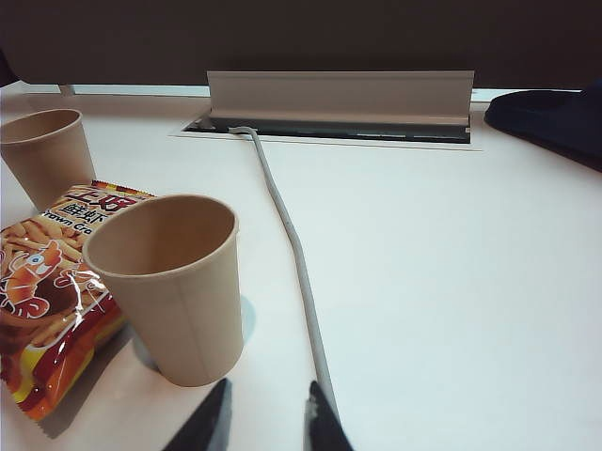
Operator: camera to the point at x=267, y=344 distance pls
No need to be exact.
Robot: 27 centimetres
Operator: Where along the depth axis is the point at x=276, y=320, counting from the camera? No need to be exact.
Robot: 29 centimetres
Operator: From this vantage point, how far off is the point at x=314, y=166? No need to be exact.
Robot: 47 centimetres
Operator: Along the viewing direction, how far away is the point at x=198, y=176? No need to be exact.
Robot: 48 centimetres
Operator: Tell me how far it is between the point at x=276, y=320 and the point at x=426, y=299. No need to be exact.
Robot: 10 centimetres
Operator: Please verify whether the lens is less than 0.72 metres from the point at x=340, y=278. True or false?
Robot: true
